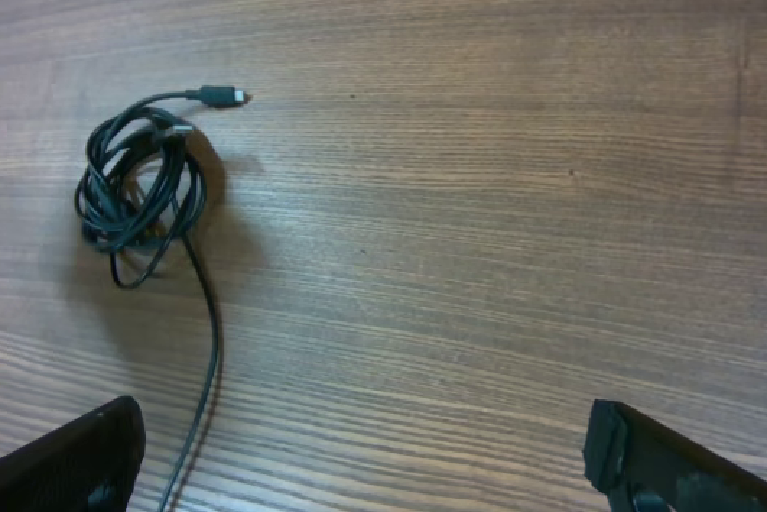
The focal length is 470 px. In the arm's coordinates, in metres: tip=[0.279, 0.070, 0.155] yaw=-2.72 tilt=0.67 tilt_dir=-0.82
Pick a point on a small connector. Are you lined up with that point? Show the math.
Small connector: pixel (221, 97)
Going straight down, the gripper lands at: (450, 376)
Offset right in the picture ≈ -0.151 m
Offset up in the picture ≈ 0.182 m
Picture right, in the arm's axes = (cos(yaw), sin(yaw)) = (cos(-2.72), sin(-2.72)) = (-0.912, -0.409)
Picture up, in the arm's axes = (-sin(yaw), cos(yaw)) = (0.409, -0.912)
Move = offset right × picture right + offset up × picture up = -0.151 × (-0.912, -0.409) + 0.182 × (0.409, -0.912) = (0.212, -0.104) m
Target = tip + move = (0.279, 0.070) + (0.212, -0.104) = (0.491, -0.034) m
Length of the move = √(0.212² + (-0.104)²) = 0.236 m
Lined up (within 0.02 m)? 0.236 ≥ 0.02, so no
